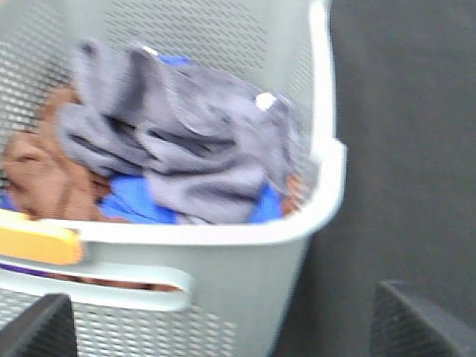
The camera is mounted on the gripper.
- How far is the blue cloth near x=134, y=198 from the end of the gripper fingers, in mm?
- Around 318 millimetres
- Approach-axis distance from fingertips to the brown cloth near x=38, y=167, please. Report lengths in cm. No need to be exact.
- Around 29 centimetres
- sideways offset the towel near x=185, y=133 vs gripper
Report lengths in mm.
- Left by 21 millimetres
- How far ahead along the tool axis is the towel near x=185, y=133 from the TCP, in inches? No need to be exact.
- Around 11 inches
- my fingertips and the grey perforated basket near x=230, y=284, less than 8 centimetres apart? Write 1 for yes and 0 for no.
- 0
